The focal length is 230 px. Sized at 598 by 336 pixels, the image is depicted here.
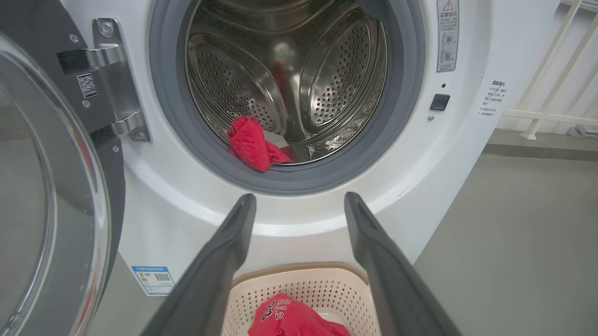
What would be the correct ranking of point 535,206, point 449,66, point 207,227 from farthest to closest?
point 535,206 > point 207,227 > point 449,66

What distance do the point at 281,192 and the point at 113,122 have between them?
0.804ft

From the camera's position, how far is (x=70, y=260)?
18.9cm

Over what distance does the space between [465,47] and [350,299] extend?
48.9 centimetres

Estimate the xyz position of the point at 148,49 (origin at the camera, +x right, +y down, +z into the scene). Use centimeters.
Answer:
(-16.4, -14.2, 24.1)

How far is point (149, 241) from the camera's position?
0.384m

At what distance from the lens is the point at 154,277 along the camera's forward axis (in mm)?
441

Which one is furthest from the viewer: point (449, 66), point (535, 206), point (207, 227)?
point (535, 206)

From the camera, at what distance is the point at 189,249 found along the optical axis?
0.403 metres

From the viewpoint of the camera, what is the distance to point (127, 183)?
1.059 feet

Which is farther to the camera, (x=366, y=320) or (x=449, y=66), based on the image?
(x=366, y=320)

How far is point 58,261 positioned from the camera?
186 mm

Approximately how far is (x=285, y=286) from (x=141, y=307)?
0.989ft

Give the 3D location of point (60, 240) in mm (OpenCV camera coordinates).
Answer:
(-205, 51, 187)

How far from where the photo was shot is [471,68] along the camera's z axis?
27.5 centimetres

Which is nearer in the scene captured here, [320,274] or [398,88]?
[398,88]

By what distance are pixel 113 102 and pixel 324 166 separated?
0.948 ft

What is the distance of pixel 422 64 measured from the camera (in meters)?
0.278

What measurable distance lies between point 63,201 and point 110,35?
17.6 centimetres

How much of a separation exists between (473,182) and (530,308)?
63.5cm

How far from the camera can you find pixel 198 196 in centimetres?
36.5

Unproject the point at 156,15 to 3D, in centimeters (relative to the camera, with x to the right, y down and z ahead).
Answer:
(-14.8, -17.1, 22.8)
